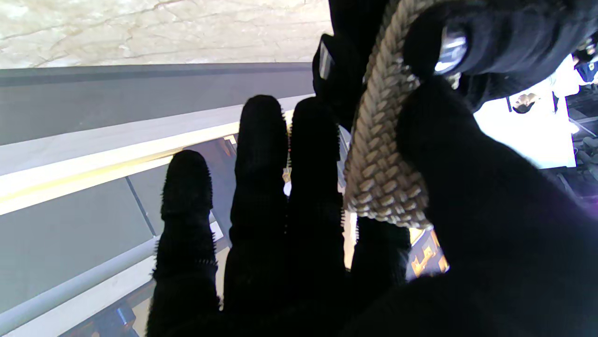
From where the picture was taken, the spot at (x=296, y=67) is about 25 inches away.
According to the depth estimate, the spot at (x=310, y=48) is 23 inches from the camera.
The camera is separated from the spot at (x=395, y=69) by 3 inches.
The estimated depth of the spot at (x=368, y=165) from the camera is 4 inches.
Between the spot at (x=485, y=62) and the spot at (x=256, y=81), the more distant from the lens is the spot at (x=256, y=81).
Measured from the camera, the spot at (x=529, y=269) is 2 inches away.
